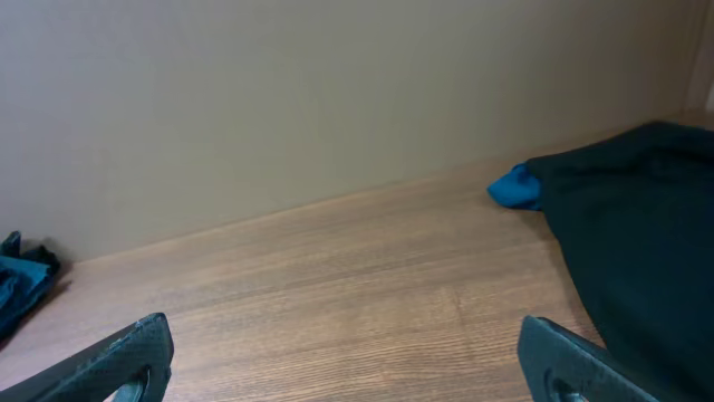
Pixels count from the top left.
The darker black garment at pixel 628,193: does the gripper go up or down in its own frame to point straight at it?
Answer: down
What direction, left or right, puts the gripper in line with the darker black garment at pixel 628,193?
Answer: right
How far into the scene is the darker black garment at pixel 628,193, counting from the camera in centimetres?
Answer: 37.6
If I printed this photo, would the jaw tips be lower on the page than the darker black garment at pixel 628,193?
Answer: yes
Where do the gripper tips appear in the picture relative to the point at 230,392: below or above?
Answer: above
